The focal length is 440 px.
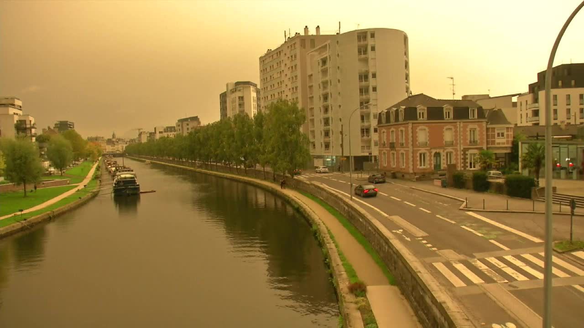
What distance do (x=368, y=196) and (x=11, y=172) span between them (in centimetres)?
4263

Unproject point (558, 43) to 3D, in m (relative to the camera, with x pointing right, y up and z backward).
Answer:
(5.54, 2.52, -9.11)

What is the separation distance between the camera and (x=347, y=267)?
20969 mm

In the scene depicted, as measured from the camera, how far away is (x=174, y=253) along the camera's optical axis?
1195 inches

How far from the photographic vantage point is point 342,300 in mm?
17156

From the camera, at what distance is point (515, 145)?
57875 millimetres

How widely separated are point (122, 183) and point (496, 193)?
170 ft

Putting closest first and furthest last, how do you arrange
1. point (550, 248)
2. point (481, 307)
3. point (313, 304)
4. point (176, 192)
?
point (550, 248) → point (481, 307) → point (313, 304) → point (176, 192)

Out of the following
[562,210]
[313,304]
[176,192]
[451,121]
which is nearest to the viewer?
[313,304]

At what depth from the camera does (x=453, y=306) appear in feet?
40.0

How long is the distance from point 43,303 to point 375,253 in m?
16.9

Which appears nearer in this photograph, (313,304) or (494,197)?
(313,304)

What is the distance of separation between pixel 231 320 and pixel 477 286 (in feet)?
33.3

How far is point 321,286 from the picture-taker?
2233cm

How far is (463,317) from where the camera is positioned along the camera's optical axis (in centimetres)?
1152

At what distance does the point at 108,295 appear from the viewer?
2252cm

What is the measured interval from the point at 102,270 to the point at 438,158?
137 feet

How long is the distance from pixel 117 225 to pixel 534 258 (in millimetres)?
36108

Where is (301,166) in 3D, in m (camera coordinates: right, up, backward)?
(1.33, -0.42, -62.34)

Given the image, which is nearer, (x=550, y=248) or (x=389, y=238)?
(x=550, y=248)

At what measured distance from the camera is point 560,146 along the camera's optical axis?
143 ft

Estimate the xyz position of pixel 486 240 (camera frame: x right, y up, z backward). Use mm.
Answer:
(10154, -3997, -22875)

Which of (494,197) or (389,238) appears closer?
(389,238)
